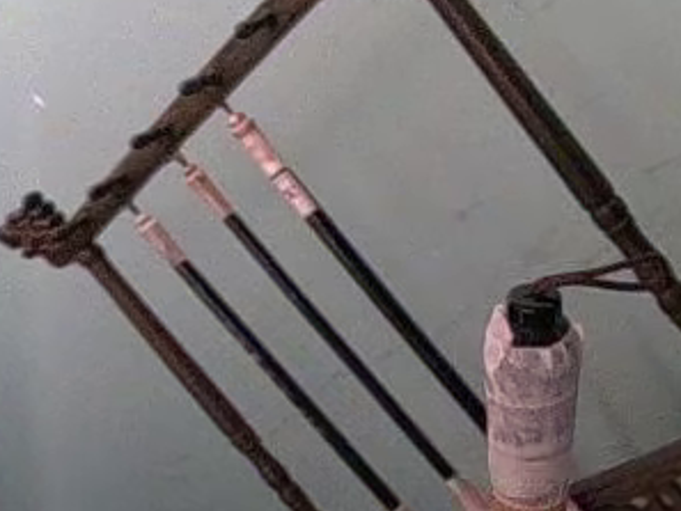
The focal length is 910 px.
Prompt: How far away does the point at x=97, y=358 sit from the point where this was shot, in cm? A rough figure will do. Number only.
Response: 77

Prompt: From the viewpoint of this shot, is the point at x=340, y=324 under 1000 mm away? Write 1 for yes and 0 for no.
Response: 1

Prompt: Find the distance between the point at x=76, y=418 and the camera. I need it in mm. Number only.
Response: 838

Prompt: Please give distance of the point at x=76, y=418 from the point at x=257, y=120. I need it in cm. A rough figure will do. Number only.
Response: 41

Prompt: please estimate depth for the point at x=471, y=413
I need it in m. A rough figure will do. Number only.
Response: 0.38

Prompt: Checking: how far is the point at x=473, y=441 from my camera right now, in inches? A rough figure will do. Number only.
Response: 23

